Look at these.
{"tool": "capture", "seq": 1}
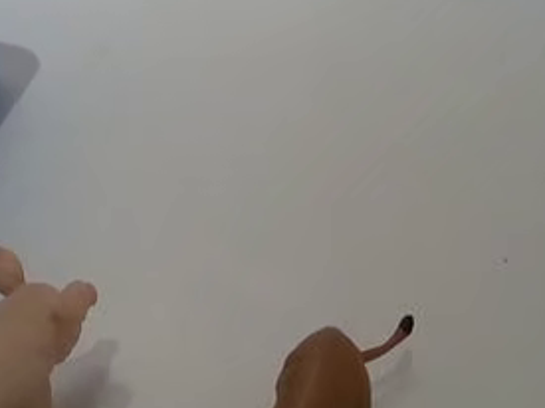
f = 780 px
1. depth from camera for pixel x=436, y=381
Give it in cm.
22.8 cm
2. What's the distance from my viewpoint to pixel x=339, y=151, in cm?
30.0 cm
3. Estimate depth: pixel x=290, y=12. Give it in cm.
36.4 cm
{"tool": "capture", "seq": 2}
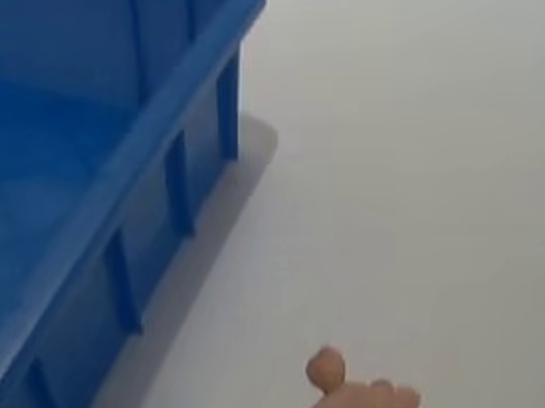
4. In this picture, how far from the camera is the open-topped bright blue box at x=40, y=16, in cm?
32.4 cm
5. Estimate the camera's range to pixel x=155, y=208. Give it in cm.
25.2 cm
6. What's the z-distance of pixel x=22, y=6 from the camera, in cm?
32.3 cm
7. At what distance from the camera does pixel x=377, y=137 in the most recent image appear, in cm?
34.0 cm
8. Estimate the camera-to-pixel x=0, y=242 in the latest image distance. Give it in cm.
28.5 cm
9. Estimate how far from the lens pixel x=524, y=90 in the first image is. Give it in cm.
33.1 cm
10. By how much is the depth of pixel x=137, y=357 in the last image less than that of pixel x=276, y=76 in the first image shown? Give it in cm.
8.0 cm
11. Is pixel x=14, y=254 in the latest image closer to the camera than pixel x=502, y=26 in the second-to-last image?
yes
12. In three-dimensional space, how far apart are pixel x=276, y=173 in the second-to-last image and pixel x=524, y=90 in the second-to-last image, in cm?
11.6 cm
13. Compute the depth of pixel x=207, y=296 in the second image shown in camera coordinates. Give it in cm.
27.2 cm
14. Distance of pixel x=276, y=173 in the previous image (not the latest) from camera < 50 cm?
yes
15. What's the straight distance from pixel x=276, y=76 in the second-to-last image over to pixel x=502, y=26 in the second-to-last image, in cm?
11.0 cm
